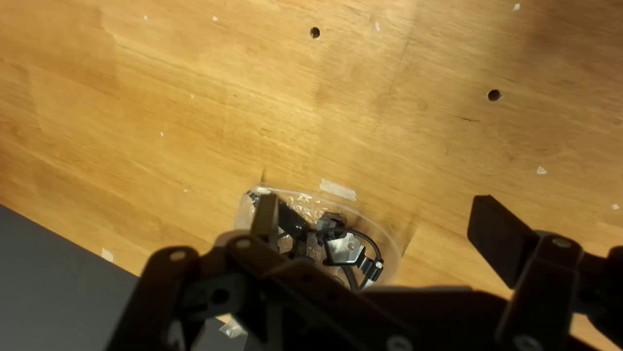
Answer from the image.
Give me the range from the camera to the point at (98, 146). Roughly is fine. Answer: 50 cm.
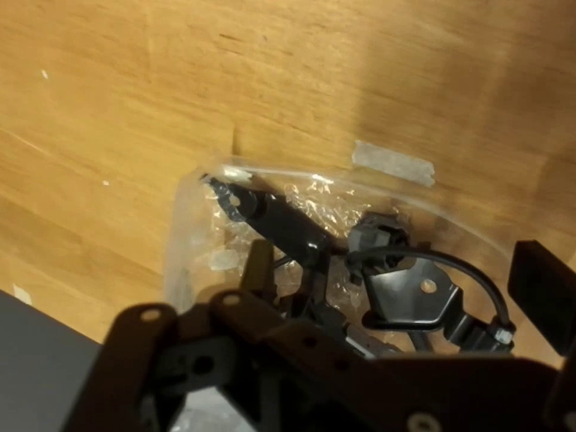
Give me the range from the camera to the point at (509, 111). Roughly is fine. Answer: 18 cm.
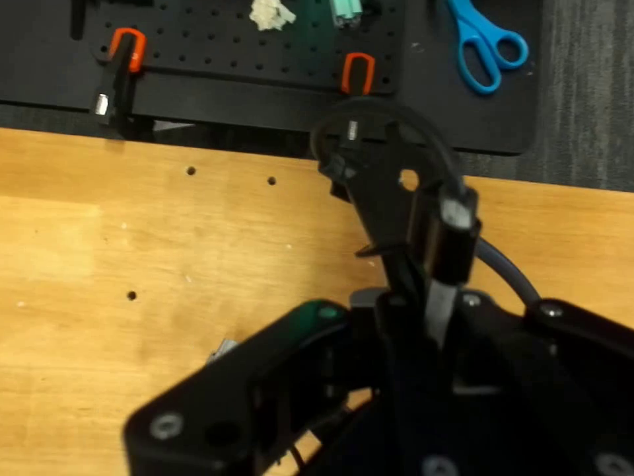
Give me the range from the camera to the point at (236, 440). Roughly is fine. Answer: 9 cm.
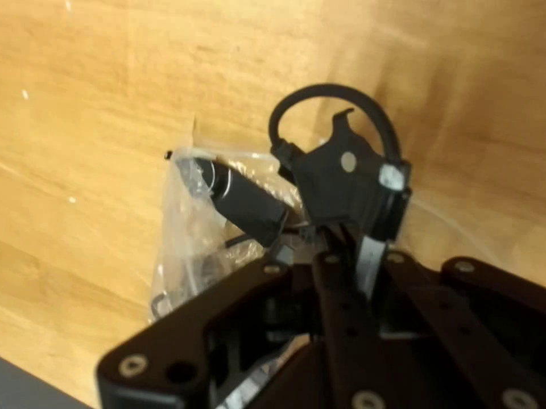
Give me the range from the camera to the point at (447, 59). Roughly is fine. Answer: 19 cm.
